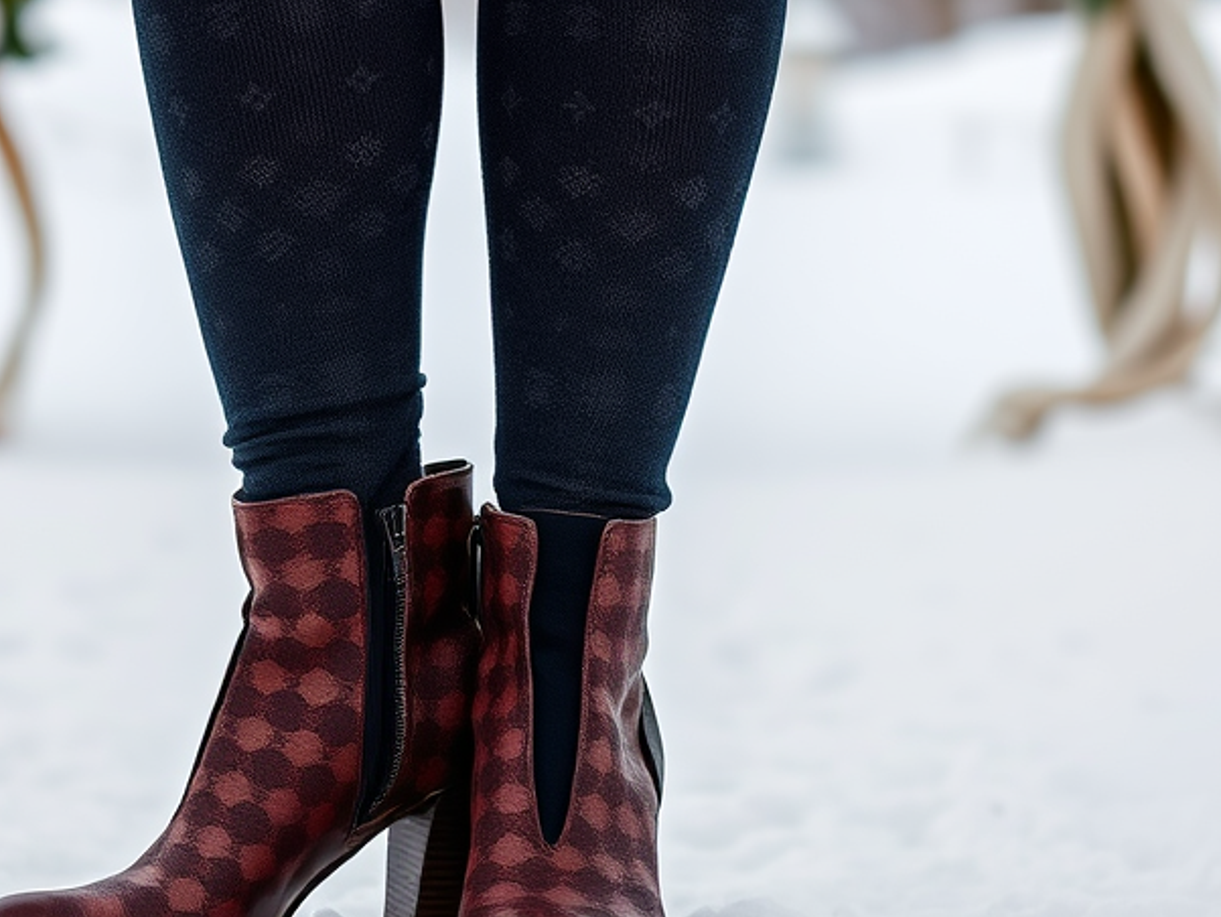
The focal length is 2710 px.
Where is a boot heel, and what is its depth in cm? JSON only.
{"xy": [426, 869], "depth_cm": 100.2}
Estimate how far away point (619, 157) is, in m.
0.94
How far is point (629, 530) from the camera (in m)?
0.96
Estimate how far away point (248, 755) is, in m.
0.95
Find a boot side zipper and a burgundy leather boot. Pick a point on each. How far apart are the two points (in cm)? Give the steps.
Boot side zipper: pixel (398, 652), depth ≈ 97.2 cm
Burgundy leather boot: pixel (297, 755), depth ≈ 95.2 cm
Difference in the image plane ≈ 4.9 cm
Depth difference = 97.2 - 95.2 = 2.0 cm
Straight-line distance = sqrt(difference in the image plane^2 + depth difference^2) = sqrt(4.9^2 + 2.0^2) = 5.3 cm
